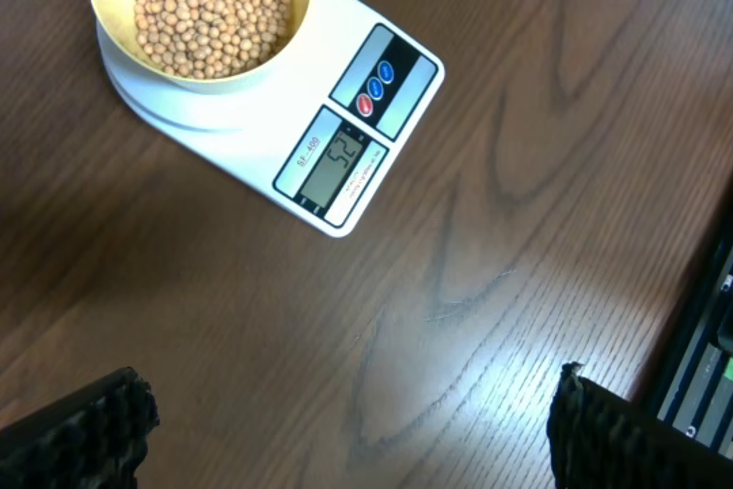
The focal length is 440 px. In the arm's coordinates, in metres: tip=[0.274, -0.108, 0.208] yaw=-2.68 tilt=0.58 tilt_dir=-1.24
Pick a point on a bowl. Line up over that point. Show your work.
Bowl: pixel (117, 31)
Spot straight below the gripper: (325, 330)
Gap right in the picture: about -0.120 m
Gap up in the picture: about 0.166 m
Picture right, in the arm's axes = (cos(yaw), sin(yaw)) = (cos(-2.68), sin(-2.68)) = (-0.895, -0.445)
Picture up, in the arm's axes = (-sin(yaw), cos(yaw)) = (0.445, -0.895)
Move = gap right * picture right + gap up * picture up = -0.120 * (-0.895, -0.445) + 0.166 * (0.445, -0.895) = (0.181, -0.095) m
Goal = tip + move = (0.274, -0.108) + (0.181, -0.095) = (0.455, -0.203) m
Length of the move = sqrt(0.181^2 + (-0.095)^2) = 0.204 m
Lined up before moving (within 0.02 m)? 0.204 >= 0.02, so no
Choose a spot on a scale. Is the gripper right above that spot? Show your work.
Scale: pixel (304, 133)
Spot straight below the gripper: (325, 330)
Gap right in the picture: about -0.017 m
Gap up in the picture: about 0.131 m
Picture right, in the arm's axes = (cos(yaw), sin(yaw)) = (cos(-2.68), sin(-2.68)) = (-0.895, -0.445)
Picture up, in the arm's axes = (-sin(yaw), cos(yaw)) = (0.445, -0.895)
Move = gap right * picture right + gap up * picture up = -0.017 * (-0.895, -0.445) + 0.131 * (0.445, -0.895) = (0.074, -0.110) m
Goal = tip + move = (0.274, -0.108) + (0.074, -0.110) = (0.348, -0.218) m
Length of the move = sqrt(0.074^2 + (-0.110)^2) = 0.133 m
Lined up (within 0.02 m)? 0.133 >= 0.02, so no
